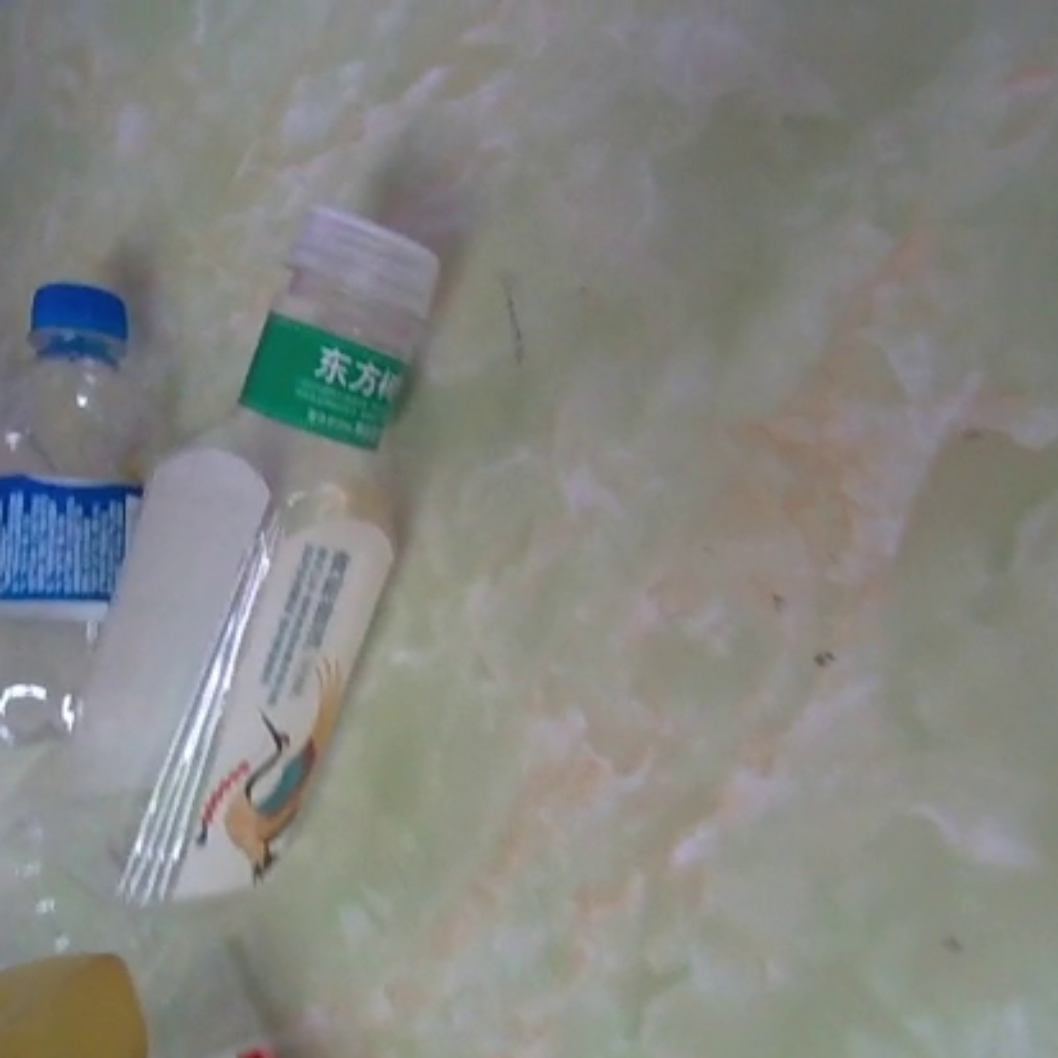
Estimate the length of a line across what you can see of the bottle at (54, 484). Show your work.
Actual span ~ 15.8 cm
Edges: (15, 745), (85, 286)
Apparent span = sqrt((85 - 15)**2 + (745 - 286)**2) = 464 px
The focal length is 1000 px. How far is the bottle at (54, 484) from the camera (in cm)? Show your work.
Distance = focal length * actual span / apparent span = 1000 * 15.8 / 464 = 34.1 cm
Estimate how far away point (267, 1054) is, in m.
0.320
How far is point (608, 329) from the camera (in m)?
0.275
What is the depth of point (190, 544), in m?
0.275
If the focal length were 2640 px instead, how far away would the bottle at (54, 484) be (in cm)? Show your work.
Distance = focal length * actual span / apparent span = 2640 * 15.8 / 464 = 89.9 cm
